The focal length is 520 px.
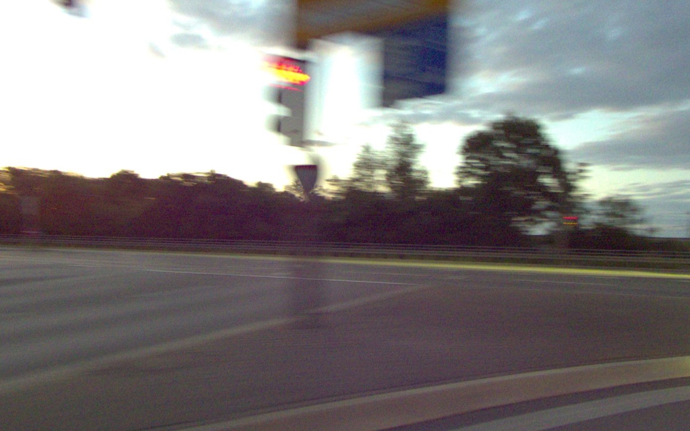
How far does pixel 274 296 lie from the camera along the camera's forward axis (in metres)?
12.2

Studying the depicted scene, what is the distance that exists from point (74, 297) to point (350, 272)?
1153 centimetres

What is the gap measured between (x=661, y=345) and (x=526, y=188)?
3806 centimetres

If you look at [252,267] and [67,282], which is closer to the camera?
[67,282]

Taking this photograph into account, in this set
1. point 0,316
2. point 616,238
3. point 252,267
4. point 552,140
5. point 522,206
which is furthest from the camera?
point 616,238

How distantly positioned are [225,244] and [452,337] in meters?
44.3

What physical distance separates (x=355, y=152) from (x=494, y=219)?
14471 millimetres

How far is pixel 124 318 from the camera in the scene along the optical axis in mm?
8412

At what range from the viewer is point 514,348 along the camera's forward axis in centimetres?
635

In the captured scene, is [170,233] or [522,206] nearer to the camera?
[522,206]

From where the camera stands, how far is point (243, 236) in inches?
1925

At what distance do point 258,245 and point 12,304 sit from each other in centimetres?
3838

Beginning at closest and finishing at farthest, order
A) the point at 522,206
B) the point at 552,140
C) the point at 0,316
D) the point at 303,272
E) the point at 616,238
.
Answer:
1. the point at 0,316
2. the point at 303,272
3. the point at 522,206
4. the point at 552,140
5. the point at 616,238

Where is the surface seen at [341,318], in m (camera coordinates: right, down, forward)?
(-0.07, 1.59, 8.35)

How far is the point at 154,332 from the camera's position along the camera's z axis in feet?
24.2

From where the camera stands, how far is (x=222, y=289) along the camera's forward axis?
13.8 metres

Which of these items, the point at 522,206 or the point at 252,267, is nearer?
the point at 252,267

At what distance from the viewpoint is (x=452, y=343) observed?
642 centimetres

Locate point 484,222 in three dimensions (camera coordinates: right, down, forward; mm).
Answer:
(11132, 579, 43371)

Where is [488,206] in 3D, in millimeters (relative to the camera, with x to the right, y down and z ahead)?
(11164, -642, 42386)

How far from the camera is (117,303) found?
10.4 m

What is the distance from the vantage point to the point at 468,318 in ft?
27.9

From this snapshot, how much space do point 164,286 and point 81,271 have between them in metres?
6.53
